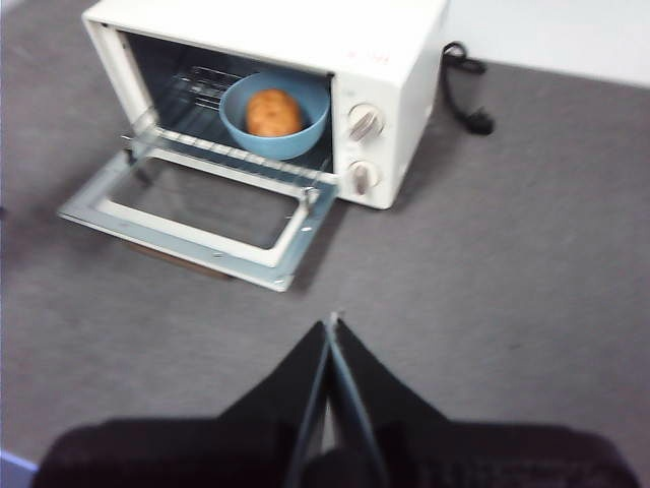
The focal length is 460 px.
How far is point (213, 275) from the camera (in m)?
0.537
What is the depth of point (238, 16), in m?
0.482
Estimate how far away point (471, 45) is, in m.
0.777
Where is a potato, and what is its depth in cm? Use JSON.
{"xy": [275, 113], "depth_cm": 49.0}
